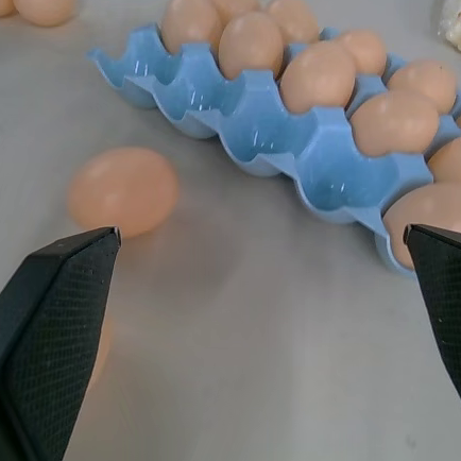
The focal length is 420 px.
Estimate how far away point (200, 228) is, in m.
0.206
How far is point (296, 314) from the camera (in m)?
0.179
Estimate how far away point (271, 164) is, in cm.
20.5
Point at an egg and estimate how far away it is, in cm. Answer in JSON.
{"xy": [125, 189], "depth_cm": 17.7}
